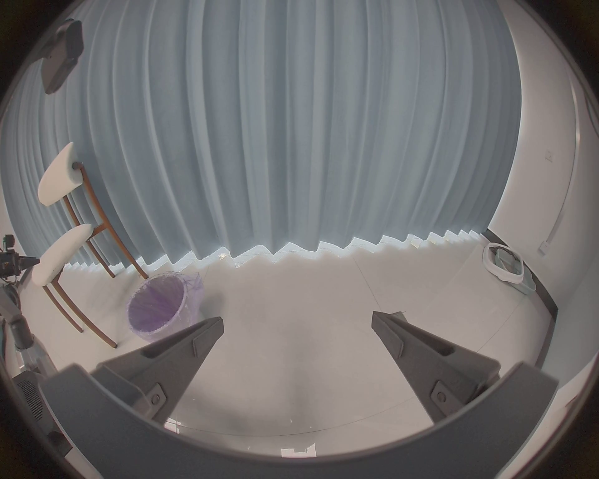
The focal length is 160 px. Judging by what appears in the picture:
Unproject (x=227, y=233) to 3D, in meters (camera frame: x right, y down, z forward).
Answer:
(-0.333, -0.033, 0.709)

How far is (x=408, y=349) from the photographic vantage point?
5.9 cm

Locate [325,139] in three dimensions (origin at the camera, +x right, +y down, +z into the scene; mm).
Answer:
(100, -378, 539)

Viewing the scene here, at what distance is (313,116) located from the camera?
0.482m

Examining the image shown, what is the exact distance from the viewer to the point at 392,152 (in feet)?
1.999

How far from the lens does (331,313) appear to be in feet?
1.973

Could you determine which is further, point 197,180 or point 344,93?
point 197,180

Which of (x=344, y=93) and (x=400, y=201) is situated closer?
(x=344, y=93)

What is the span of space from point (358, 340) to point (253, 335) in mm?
387

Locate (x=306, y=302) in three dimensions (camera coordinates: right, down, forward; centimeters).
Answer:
(2.9, 25.9, 64.5)

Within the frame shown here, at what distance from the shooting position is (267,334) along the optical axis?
21.07 inches

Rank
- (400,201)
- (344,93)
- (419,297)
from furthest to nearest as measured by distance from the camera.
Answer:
(400,201)
(419,297)
(344,93)

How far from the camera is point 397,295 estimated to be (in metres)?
0.644

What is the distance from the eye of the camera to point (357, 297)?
655mm

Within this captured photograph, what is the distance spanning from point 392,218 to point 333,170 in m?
0.451

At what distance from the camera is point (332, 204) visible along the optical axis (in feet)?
2.455

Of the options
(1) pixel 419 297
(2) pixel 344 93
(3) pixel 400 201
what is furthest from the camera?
(3) pixel 400 201

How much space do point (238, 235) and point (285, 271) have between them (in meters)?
0.292

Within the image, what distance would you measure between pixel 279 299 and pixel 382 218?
66.6 centimetres

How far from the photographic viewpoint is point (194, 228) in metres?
0.698

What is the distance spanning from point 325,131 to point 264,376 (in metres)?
0.862

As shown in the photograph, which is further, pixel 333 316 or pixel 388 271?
pixel 388 271

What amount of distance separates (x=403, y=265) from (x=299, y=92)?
946mm
